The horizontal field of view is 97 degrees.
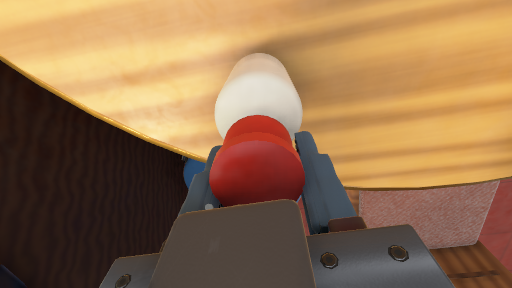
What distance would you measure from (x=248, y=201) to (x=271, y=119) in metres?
0.045

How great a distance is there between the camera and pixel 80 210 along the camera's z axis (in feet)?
1.898

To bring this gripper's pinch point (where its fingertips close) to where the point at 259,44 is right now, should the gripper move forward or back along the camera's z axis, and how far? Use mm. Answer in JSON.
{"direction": "forward", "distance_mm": 90}

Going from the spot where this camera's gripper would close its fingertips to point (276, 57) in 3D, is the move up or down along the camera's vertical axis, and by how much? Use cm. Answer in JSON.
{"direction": "up", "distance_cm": 10.4}

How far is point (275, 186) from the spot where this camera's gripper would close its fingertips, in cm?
5.8

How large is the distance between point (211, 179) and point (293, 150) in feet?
0.129

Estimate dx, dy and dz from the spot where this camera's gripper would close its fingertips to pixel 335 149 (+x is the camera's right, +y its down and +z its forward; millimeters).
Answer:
(102, -1, 151)

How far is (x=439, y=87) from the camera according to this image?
266 millimetres

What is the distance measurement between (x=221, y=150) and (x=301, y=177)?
38 millimetres

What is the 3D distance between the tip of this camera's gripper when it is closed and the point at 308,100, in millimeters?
146

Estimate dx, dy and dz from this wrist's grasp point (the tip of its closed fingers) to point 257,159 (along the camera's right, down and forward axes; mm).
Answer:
(-4, -2, -62)

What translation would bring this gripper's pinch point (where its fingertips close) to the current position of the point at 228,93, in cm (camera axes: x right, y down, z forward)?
(-2.4, -4.3, 0.0)

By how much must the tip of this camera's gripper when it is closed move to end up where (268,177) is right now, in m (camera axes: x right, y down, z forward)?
(0.000, 0.006, -0.059)

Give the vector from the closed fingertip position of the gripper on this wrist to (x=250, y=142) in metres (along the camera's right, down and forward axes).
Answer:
(-0.007, -0.009, -0.063)

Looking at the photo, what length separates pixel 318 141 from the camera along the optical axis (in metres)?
0.303

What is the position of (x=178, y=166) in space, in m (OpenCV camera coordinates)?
(-0.388, 0.113, 1.146)

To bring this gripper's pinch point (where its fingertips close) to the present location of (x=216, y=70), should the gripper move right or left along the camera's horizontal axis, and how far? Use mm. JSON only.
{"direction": "left", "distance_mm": 50}

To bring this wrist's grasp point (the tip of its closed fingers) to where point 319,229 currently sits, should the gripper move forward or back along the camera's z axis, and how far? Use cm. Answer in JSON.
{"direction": "back", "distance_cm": 7.3}

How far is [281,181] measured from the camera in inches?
3.95

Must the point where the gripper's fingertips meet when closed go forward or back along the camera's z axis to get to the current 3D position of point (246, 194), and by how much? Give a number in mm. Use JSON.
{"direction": "back", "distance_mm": 54}
